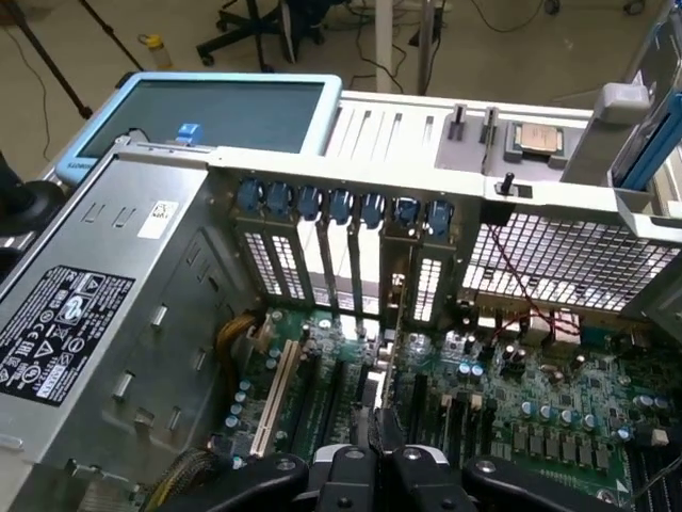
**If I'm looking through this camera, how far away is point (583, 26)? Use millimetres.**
2176

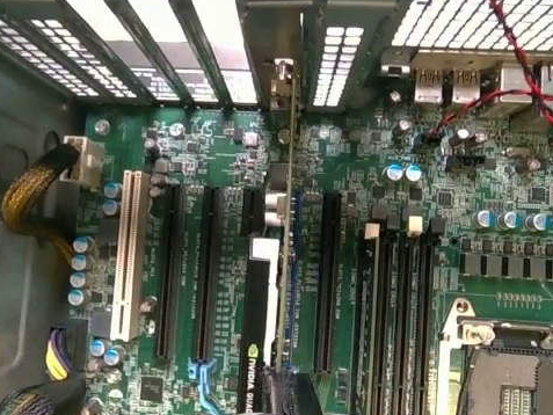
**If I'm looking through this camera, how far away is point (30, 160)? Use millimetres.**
210

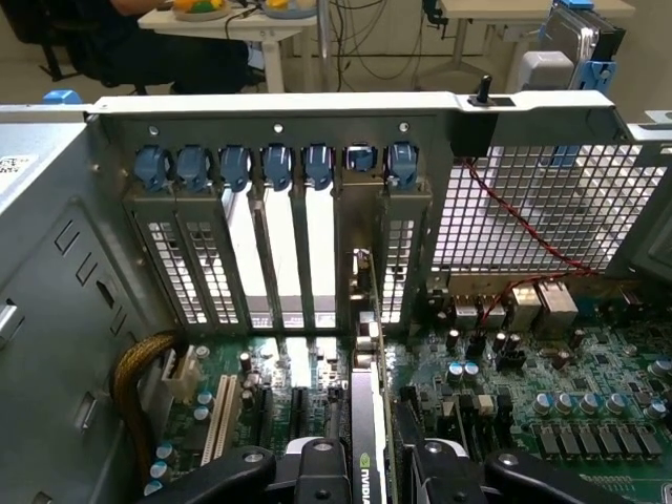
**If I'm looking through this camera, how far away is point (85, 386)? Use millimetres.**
173

